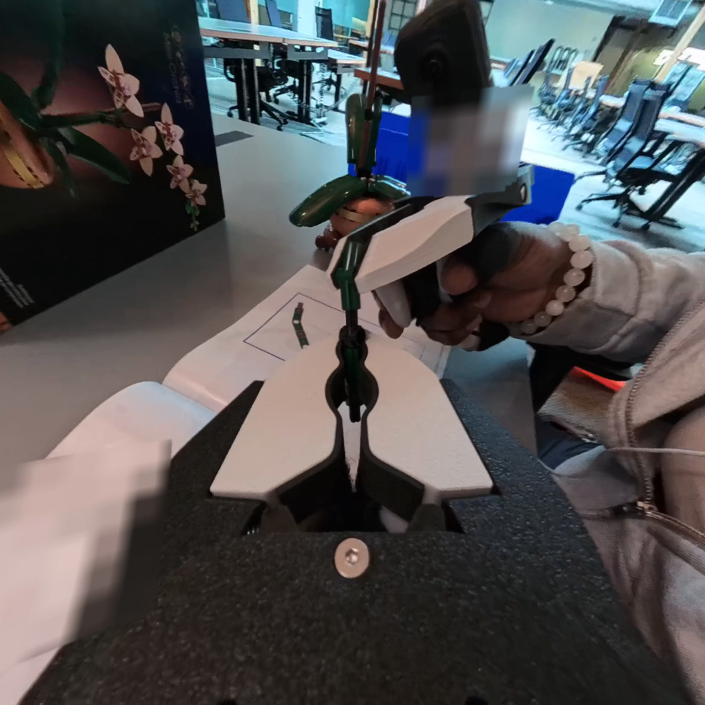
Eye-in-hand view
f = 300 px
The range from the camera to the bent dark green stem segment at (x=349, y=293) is 10.9 cm.
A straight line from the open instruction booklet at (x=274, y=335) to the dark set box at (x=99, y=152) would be 18.5 cm long.
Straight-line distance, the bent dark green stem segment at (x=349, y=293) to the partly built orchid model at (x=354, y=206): 22.0 cm.
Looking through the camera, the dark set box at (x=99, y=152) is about 22.1 cm away.
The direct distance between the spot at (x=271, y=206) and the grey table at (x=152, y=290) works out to 22.5 cm.
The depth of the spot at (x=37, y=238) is 20.7 cm.
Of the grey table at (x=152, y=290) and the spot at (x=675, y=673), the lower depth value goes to the spot at (x=675, y=673).
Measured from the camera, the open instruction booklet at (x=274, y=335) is 25.0 cm away.
